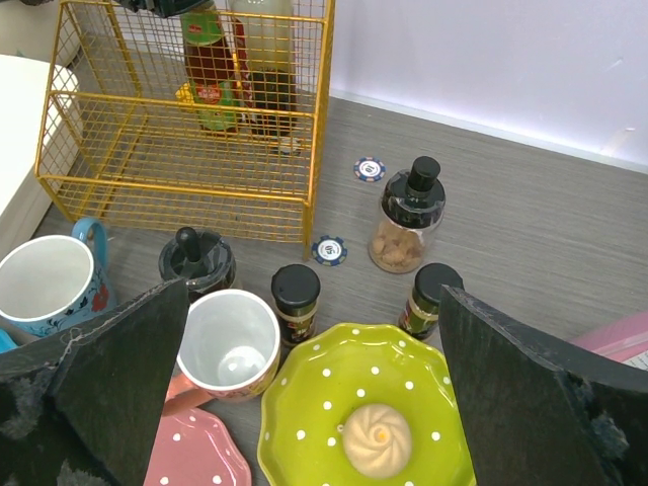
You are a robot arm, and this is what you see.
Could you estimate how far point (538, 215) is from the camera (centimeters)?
54.4 cm.
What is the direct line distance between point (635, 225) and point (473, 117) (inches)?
9.9 in.
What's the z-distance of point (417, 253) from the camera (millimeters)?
465 mm.
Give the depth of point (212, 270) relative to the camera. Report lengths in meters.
0.361 m.
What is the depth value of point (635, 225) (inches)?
21.4 in.
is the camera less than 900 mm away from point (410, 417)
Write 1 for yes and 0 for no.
1
